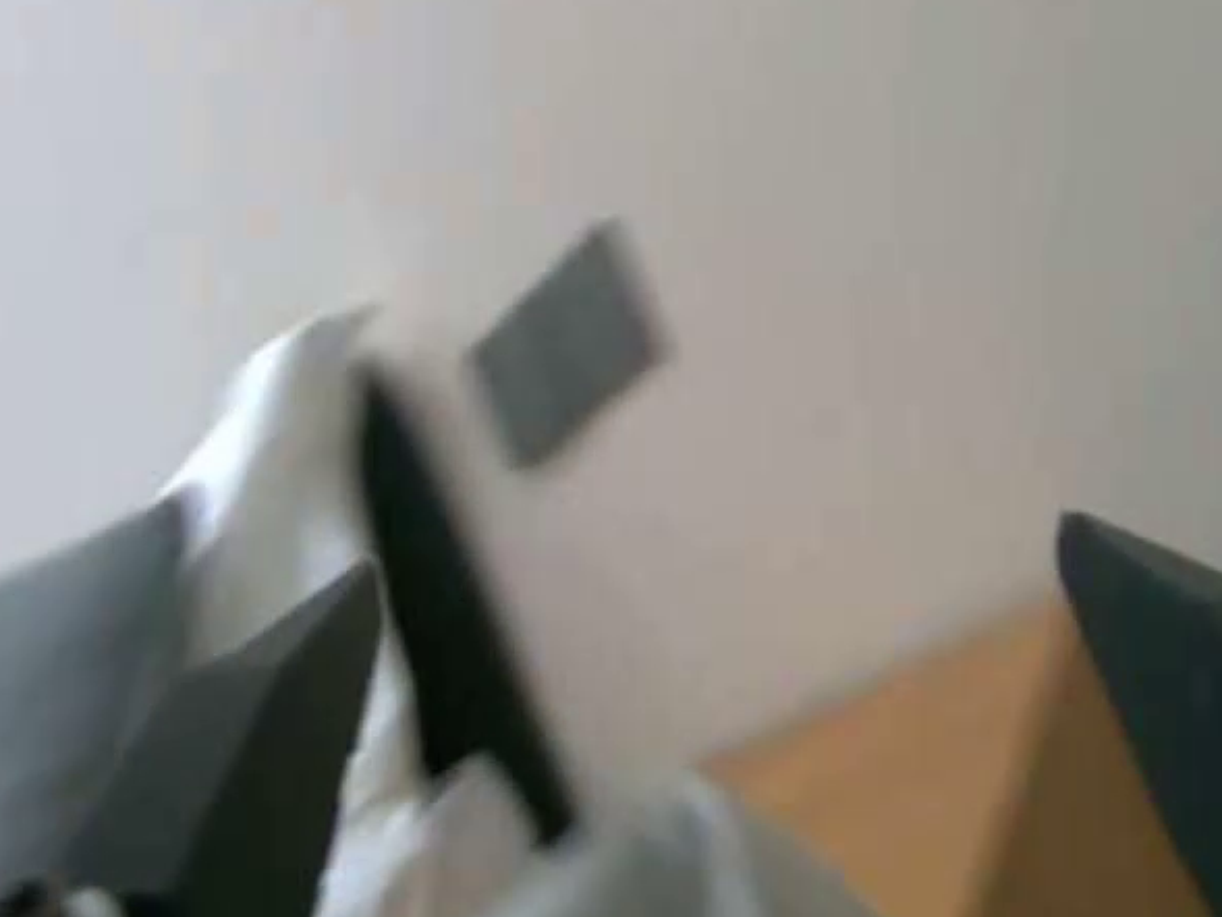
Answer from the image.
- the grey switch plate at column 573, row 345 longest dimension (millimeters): 163
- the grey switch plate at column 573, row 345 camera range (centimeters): 82.9
